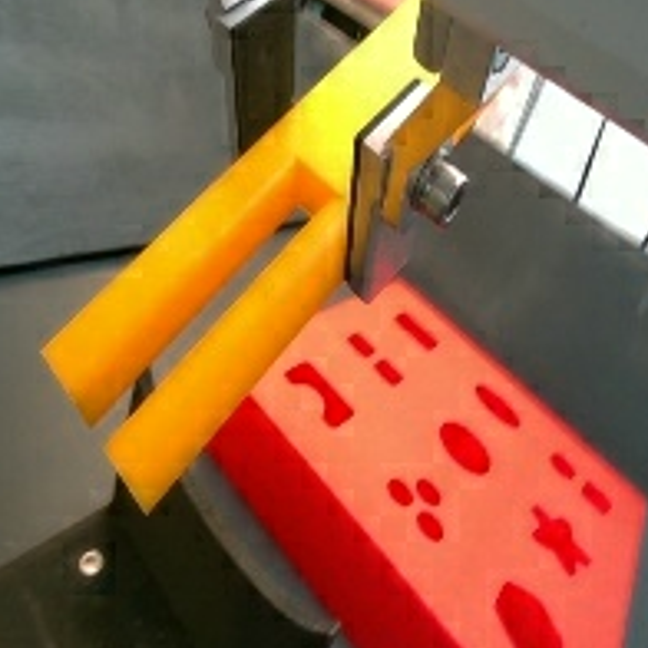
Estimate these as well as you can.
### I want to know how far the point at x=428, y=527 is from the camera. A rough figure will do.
288 mm

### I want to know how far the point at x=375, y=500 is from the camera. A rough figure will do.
274 mm

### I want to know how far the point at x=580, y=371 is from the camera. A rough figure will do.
524 mm

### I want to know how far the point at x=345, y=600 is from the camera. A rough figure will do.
271 mm

